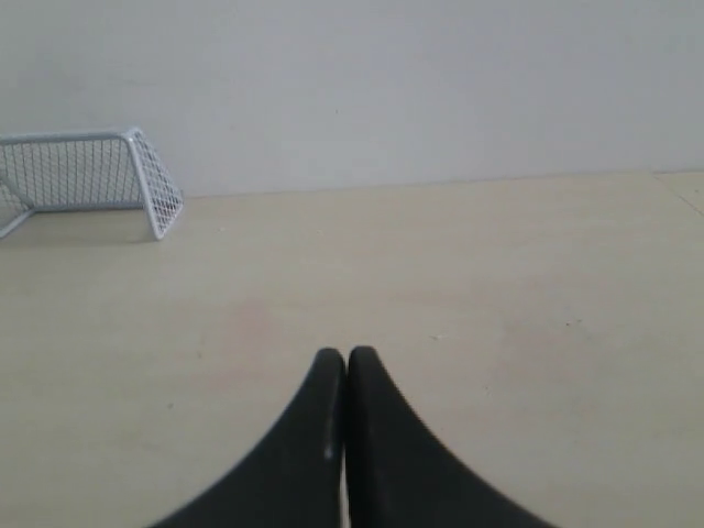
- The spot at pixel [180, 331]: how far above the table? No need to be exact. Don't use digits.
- zero inches
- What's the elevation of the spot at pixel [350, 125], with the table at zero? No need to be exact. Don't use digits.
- three inches
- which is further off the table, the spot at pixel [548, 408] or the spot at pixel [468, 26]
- the spot at pixel [468, 26]
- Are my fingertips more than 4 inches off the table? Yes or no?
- yes
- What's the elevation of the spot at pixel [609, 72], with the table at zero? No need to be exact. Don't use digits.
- five inches
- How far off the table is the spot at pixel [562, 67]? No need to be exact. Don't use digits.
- five inches
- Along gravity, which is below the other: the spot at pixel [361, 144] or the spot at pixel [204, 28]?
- the spot at pixel [361, 144]
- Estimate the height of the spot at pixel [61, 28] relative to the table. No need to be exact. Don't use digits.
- eight inches
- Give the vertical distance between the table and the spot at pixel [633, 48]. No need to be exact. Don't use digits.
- six inches
